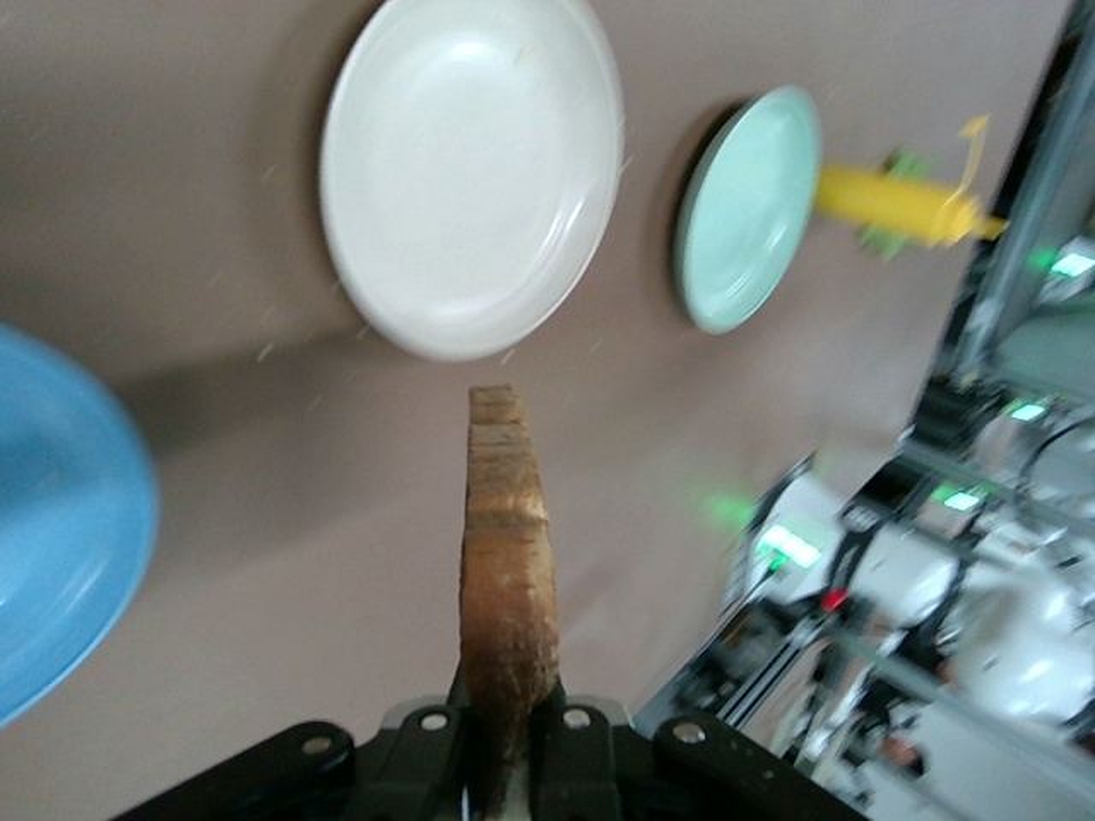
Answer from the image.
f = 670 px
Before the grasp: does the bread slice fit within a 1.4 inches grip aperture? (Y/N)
Y
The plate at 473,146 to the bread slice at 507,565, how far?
About 11.6 inches
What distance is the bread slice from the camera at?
About 4.8 inches
